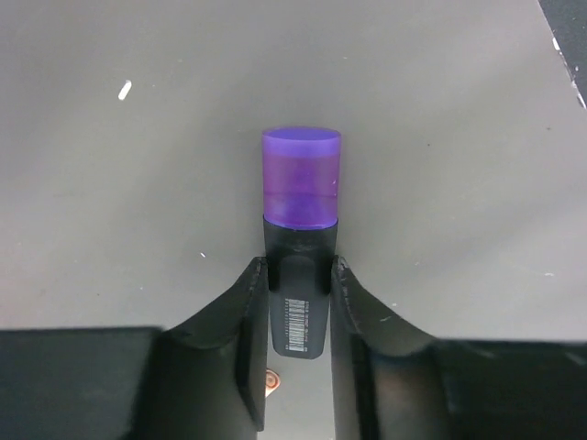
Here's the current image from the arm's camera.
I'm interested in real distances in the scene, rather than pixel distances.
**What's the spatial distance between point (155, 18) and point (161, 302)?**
0.123 m.

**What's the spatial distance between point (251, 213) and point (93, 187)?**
0.068 m.

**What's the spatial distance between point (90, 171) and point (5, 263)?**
0.081 m.

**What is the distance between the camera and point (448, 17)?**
0.103 m.

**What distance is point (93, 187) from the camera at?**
0.148 m.

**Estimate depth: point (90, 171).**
0.144 m.

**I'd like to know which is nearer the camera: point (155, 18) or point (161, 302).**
Point (155, 18).

